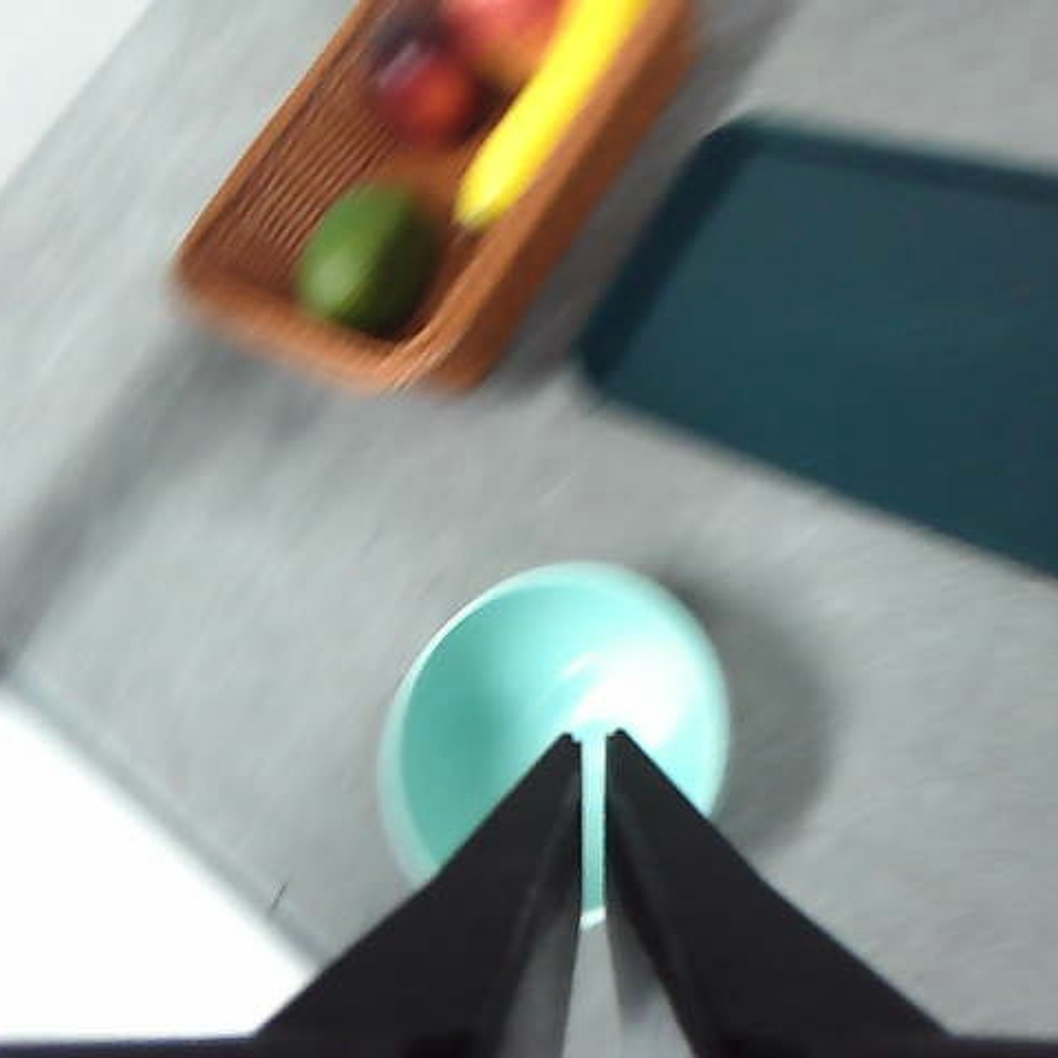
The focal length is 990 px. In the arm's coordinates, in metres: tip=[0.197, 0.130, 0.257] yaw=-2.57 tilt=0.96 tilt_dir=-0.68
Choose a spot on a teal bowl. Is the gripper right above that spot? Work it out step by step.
Teal bowl: pixel (552, 717)
Spot straight below the gripper: (894, 970)
Offset right in the image ≈ -0.115 m
Offset up in the image ≈ 0.092 m
Image right, in the arm's axes = (cos(yaw), sin(yaw)) = (cos(-2.57), sin(-2.57)) = (-0.841, -0.541)
Image up, in the arm's axes = (-sin(yaw), cos(yaw)) = (0.541, -0.841)
Move = offset right × image right + offset up × image up = -0.115 × (-0.841, -0.541) + 0.092 × (0.541, -0.841) = (0.146, -0.015) m
New position = tip + move = (0.197, 0.130) + (0.146, -0.015) = (0.343, 0.115) m
Length of the move = √(0.146² + (-0.015)²) = 0.147 m
Lined up (within 0.02 m)? 0.147 ≥ 0.02, so no
